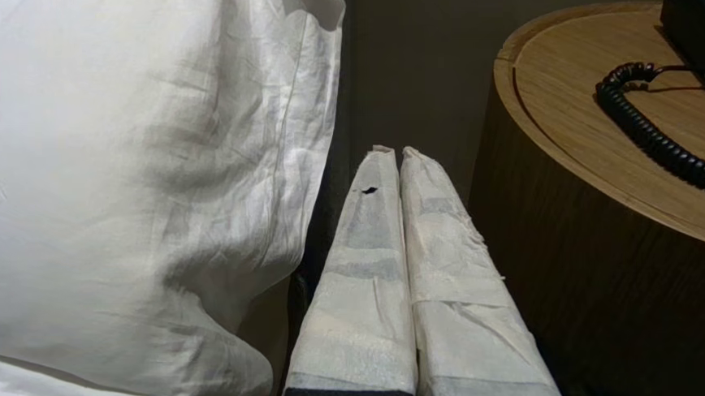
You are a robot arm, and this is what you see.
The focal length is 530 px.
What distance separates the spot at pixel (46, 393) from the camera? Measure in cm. 24.8 cm
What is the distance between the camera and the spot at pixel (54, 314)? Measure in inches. 9.5 in
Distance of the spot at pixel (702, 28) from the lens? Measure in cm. 45.3 cm
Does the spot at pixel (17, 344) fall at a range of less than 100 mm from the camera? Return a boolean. false
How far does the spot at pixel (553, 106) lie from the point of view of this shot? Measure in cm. 42.4 cm
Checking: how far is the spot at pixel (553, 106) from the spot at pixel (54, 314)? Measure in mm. 369 mm
